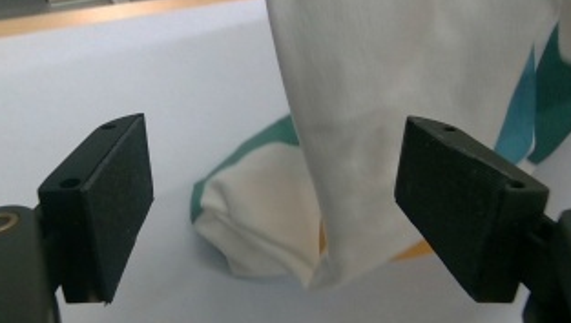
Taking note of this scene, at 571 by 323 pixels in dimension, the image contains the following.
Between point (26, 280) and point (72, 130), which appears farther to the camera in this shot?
point (72, 130)

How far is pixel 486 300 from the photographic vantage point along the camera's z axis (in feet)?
0.282

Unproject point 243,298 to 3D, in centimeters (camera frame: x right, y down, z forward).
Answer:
(-2.5, 8.0, 23.1)

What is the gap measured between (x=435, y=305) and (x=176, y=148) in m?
0.204

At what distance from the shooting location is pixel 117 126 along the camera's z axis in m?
0.096

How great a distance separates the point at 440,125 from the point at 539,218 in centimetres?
3.3

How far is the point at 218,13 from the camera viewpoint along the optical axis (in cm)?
43.0

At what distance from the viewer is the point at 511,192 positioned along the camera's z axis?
0.254 ft

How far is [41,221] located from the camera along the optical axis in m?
0.070

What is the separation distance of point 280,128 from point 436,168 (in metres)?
0.179

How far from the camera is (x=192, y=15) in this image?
420 millimetres

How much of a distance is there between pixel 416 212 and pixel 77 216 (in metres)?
0.080

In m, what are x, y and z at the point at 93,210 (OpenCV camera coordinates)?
(-0.036, 0.009, 0.072)

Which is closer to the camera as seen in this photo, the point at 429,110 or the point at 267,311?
the point at 429,110

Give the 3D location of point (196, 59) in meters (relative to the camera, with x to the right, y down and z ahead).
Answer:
(-0.087, -0.098, 0.371)

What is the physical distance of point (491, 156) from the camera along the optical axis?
0.088m

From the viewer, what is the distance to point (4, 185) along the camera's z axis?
0.242 m

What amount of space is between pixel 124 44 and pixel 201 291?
25.6 centimetres

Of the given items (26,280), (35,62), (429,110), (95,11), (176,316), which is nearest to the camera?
(26,280)

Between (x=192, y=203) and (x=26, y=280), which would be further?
(x=192, y=203)

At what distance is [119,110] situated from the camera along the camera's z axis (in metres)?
0.307

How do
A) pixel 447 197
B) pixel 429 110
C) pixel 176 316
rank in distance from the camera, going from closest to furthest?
pixel 447 197 → pixel 429 110 → pixel 176 316

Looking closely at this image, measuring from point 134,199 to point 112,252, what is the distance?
1.7 cm
